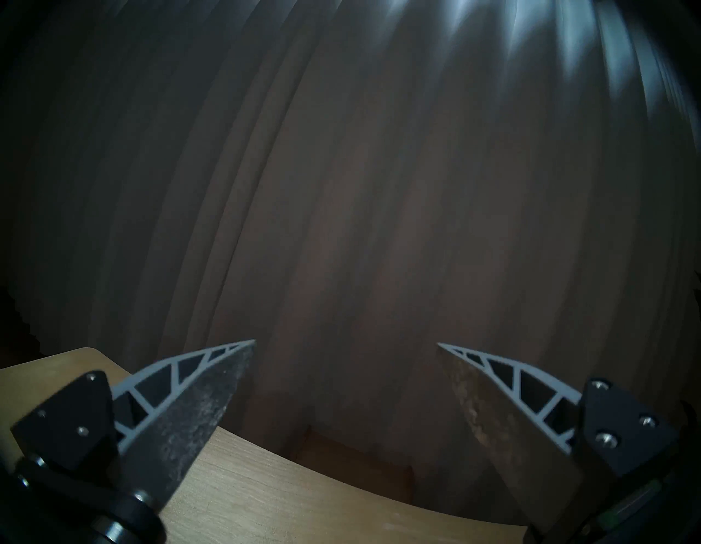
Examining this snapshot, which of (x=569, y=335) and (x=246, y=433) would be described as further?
(x=246, y=433)

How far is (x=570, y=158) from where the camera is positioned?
2.369 ft

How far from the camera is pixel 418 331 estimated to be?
0.830 metres

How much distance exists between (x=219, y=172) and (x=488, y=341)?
1032mm

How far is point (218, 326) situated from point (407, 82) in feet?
3.404

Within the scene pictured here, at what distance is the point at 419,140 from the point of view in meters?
0.836

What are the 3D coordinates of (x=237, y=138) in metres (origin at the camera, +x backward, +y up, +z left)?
(-0.869, 0.454, 0.372)

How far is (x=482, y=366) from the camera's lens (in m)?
0.081

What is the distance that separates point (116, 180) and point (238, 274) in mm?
717

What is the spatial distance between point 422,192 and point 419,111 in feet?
0.913

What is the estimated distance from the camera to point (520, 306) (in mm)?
748

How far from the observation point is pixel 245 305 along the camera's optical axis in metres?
0.871

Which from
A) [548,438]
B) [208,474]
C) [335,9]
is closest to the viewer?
[548,438]

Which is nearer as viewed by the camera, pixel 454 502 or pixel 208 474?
pixel 208 474

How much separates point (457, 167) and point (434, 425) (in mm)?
824

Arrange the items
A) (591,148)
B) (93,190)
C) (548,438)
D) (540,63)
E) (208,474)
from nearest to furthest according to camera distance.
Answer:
(548,438), (208,474), (591,148), (540,63), (93,190)

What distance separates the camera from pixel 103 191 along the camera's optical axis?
96.3cm

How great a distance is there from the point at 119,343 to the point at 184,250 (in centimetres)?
50.8

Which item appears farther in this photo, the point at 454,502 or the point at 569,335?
the point at 454,502

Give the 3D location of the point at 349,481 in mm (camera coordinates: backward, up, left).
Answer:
(-723, -622, -10)

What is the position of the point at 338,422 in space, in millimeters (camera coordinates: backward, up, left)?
(-875, -515, 25)

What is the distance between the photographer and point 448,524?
0.883 feet

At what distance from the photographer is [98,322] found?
37.54 inches
